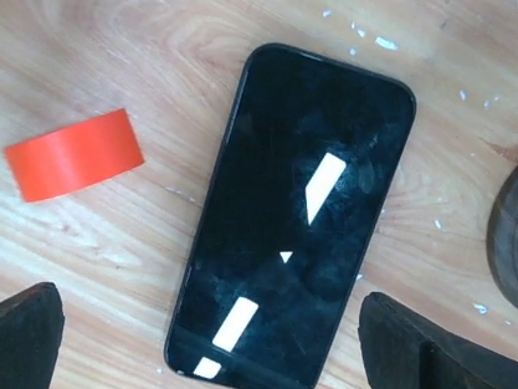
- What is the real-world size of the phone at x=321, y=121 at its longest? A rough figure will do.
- 146 mm
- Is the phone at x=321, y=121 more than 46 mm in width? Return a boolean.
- true
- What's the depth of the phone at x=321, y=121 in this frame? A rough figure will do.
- 211 mm
